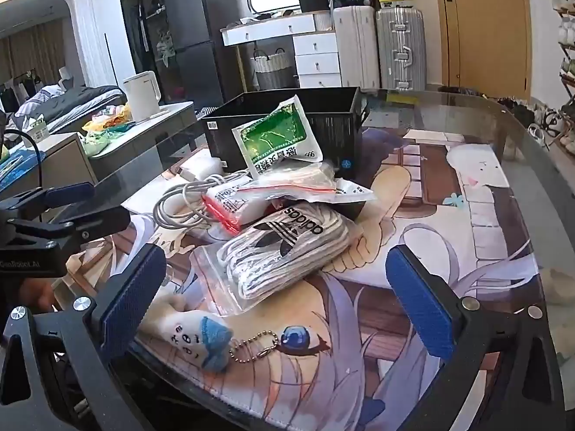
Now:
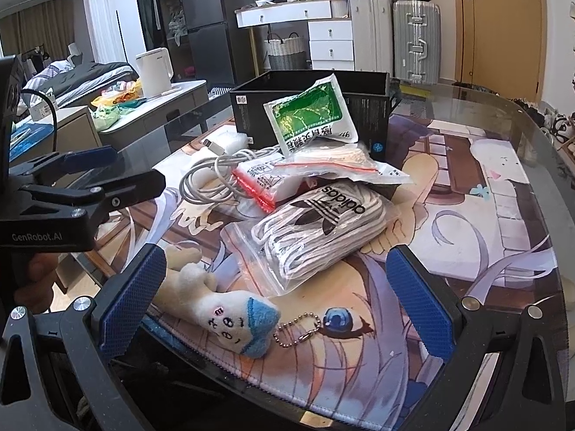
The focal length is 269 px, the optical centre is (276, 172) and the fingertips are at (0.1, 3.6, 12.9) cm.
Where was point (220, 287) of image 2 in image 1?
[188, 306]
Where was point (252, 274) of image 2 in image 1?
[213, 295]
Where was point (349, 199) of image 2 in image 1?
[309, 220]
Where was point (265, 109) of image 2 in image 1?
[234, 134]
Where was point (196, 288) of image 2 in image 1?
[161, 308]
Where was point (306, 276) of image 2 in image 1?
[263, 296]
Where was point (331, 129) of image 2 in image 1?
[295, 150]
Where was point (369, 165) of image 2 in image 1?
[328, 185]
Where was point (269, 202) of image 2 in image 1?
[235, 225]
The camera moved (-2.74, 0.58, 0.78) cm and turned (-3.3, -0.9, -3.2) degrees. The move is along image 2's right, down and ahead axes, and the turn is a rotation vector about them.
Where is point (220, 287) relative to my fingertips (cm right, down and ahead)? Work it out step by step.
In image 1: (188, 306)
Lens distortion: too large to triangulate
Estimated depth ≈ 16.4 cm
Right of the camera ≈ -3.8 cm
Down from the camera ≈ 7.6 cm
Offset = (right, down, depth) − fingertips = (-3.8, 7.6, 16.4) − (0.1, 3.6, 12.9) = (-3.9, 4.0, 3.5) cm
Between the fingers? no
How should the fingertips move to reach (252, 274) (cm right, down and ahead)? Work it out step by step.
In image 1: (213, 295)
Lens distortion: too large to triangulate
Estimated depth ≈ 15.3 cm
Right of the camera ≈ -1.5 cm
Down from the camera ≈ 6.2 cm
Offset = (right, down, depth) − fingertips = (-1.5, 6.2, 15.3) − (0.1, 3.6, 12.9) = (-1.6, 2.6, 2.4) cm
Between the fingers? no
